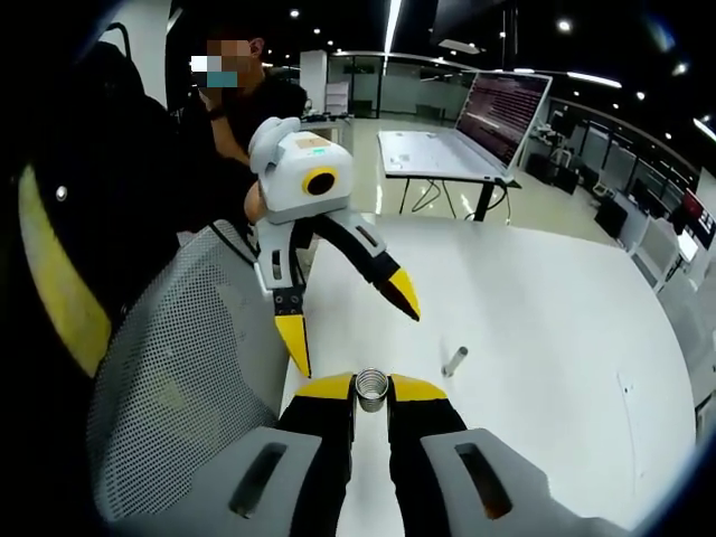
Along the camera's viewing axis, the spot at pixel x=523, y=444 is 7 in out.
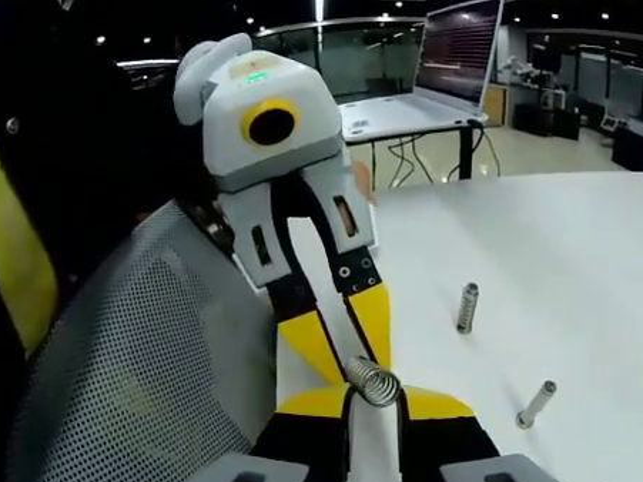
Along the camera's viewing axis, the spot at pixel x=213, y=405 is 8 in out.
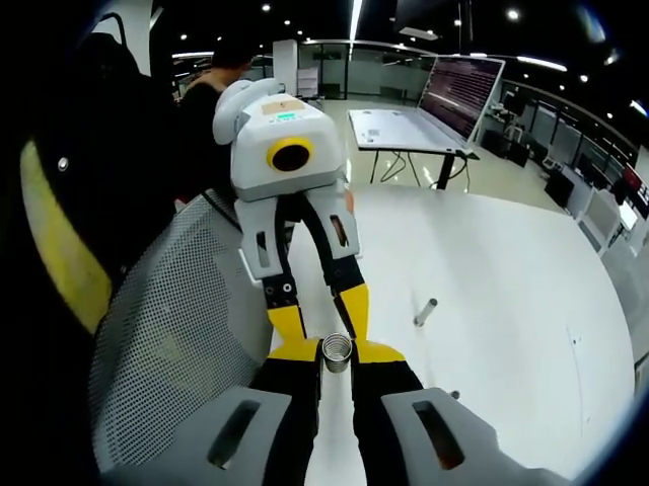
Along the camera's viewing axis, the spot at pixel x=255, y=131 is 4 in out.
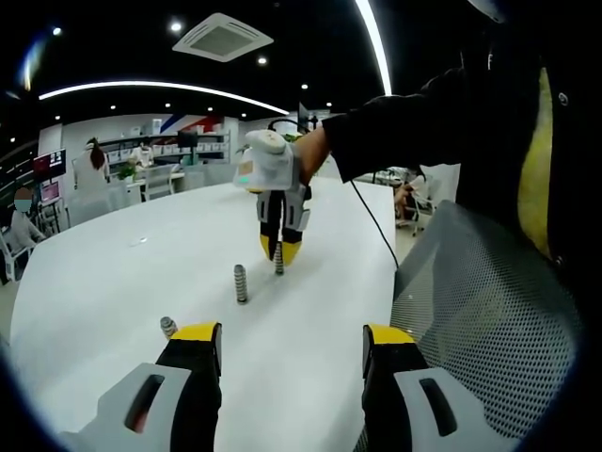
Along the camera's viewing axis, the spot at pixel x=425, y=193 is 99 in out.
